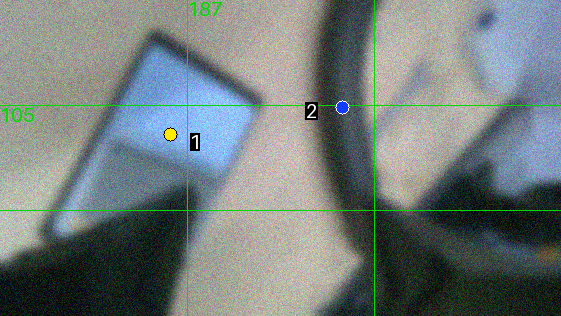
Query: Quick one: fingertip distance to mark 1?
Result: 12.6 centimetres
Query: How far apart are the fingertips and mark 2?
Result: 17.8 centimetres
